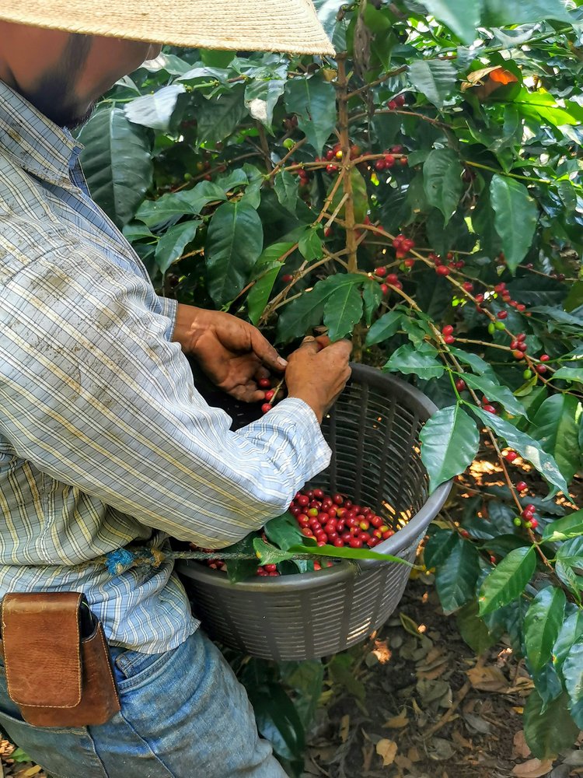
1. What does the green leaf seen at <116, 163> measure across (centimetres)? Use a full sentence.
The real-world width of the green leaf seen at <116, 163> is close to 9.4 centimetres.
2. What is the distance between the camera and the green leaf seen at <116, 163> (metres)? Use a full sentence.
The distance between the lens and the green leaf seen at <116, 163> is 1.298 metres.
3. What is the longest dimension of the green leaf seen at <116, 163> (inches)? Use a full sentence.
The overall length of the green leaf seen at <116, 163> works out to 6.4 inches.
